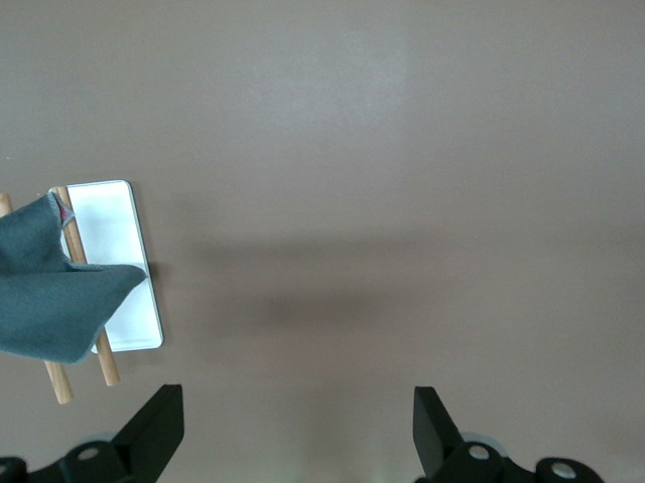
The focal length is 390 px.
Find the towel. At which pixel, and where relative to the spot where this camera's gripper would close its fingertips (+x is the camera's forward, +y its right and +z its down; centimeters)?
(50, 292), offset (20.2, -25.0, -1.8)

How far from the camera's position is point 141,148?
500mm

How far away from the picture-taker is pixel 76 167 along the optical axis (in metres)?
0.505

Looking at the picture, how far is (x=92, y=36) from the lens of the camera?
468mm

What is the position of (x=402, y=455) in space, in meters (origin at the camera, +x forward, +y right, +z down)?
(0.619, 0.123, 0.335)

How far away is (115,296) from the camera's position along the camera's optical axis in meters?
0.414

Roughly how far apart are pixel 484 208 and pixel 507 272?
0.323 feet

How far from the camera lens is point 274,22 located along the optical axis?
465 mm

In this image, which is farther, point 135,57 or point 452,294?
point 452,294

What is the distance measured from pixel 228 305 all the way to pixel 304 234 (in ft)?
0.493

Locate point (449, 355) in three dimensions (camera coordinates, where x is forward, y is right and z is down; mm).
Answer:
(575, 184, 163)

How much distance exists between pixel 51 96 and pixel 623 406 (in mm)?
919

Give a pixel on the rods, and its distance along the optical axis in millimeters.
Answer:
(107, 367), 464 millimeters

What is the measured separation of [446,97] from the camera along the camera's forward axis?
486 millimetres

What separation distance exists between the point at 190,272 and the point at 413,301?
0.315 meters

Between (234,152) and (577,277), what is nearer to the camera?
(234,152)

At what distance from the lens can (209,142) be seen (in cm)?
49.9

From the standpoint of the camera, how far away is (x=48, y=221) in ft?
1.291
